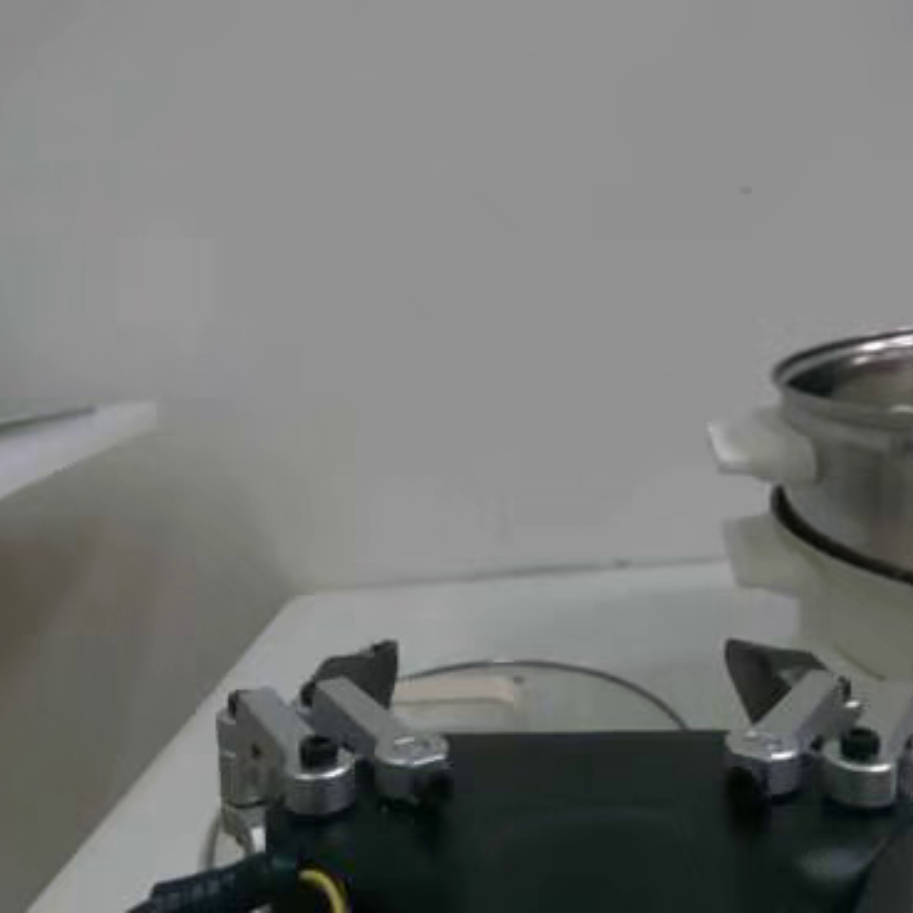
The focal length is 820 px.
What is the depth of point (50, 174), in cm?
69.4
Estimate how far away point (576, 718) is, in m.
0.528
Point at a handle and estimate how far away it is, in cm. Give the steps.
Position in the image: (765, 452)
Opposite edges: (717, 463), (808, 440)
Apparent size = sqrt((808 - 717)**2 + (463 - 440)**2) = 94 px
Actual size ~ 4.3 cm
Depth = focal length * actual size / apparent size = 820 * 4.3 / 94 = 37.5 cm
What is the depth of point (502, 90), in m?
0.657
